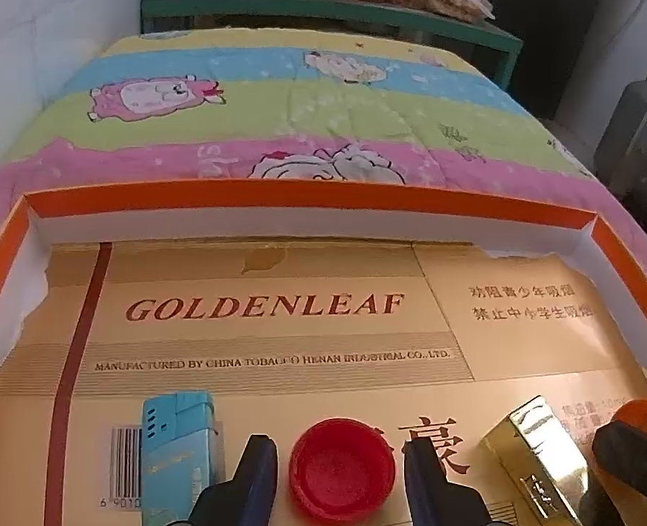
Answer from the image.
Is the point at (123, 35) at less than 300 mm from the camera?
No
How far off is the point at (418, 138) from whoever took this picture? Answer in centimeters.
33.0 cm
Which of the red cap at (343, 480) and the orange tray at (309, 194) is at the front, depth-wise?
The red cap
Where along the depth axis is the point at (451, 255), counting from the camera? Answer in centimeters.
21.8 cm
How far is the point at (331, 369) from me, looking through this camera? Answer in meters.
0.156 m
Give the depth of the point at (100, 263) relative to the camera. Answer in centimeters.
18.3 cm
